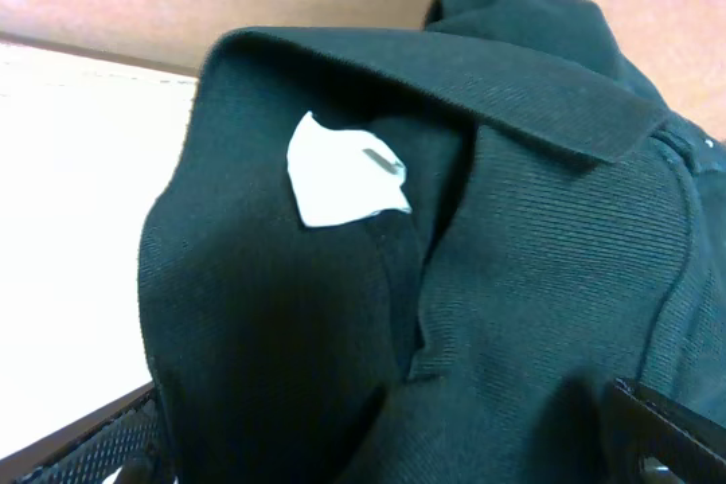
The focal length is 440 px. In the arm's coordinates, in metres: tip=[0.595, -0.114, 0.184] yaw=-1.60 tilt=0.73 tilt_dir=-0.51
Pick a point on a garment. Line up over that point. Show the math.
Garment: at (561, 226)
Going straight down, the gripper lands at: (275, 355)
Error right in the picture ≈ 0.028 m
Error up in the picture ≈ 0.036 m
Picture right, in the arm's axes = (cos(yaw), sin(yaw)) = (cos(-1.60), sin(-1.60)) = (-0.029, -1.000)
Picture up, in the arm's axes = (-sin(yaw), cos(yaw)) = (1.000, -0.029)
Move = error right · picture right + error up · picture up = 0.028 · (-0.029, -1.000) + 0.036 · (1.000, -0.029) = (0.035, -0.029) m
Target = tip + move = (0.595, -0.114) + (0.035, -0.029) = (0.630, -0.143) m
Distance to move = √(0.035² + (-0.029)²) = 0.045 m
Lined up to begin with (within 0.02 m)? 0.045 ≥ 0.02, so no
